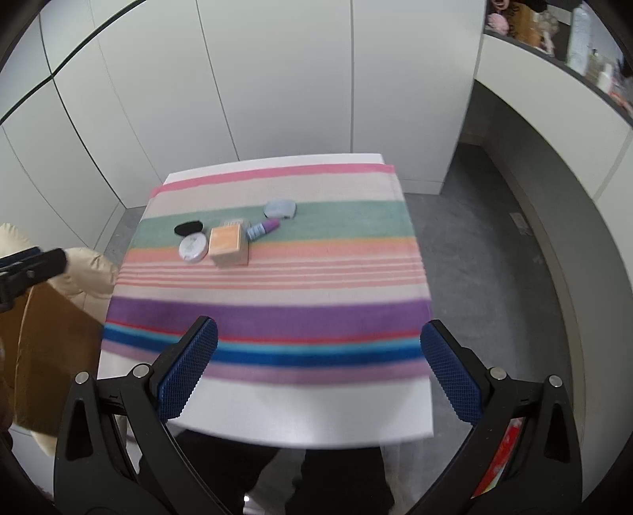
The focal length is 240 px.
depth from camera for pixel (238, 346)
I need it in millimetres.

The camera sees pixel (238, 346) at a depth of 297 millimetres.

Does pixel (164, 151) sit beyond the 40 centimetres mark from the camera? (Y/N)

Y

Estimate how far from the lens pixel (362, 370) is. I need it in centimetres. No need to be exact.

The camera is separated from pixel (362, 370) by 27 centimetres.

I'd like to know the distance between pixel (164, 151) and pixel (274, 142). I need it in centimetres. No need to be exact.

The distance of pixel (164, 151) from pixel (274, 142) is about 52 centimetres.

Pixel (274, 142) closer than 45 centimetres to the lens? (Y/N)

N

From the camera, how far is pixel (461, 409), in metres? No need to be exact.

The range from the camera to pixel (461, 409) is 0.06 metres.

